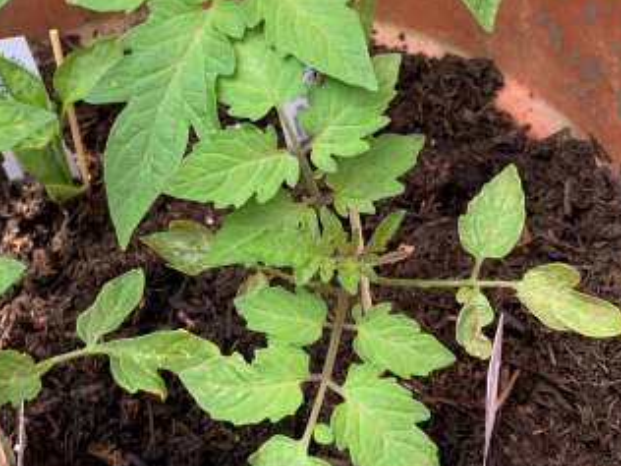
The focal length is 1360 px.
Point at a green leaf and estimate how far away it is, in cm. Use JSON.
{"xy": [166, 101], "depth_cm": 43.8}
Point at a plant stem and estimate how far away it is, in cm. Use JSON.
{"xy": [329, 364], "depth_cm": 43.9}
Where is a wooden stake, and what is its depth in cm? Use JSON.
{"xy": [71, 118], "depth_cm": 52.6}
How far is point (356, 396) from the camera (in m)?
0.415
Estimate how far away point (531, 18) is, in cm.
57.2
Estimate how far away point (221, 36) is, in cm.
44.2
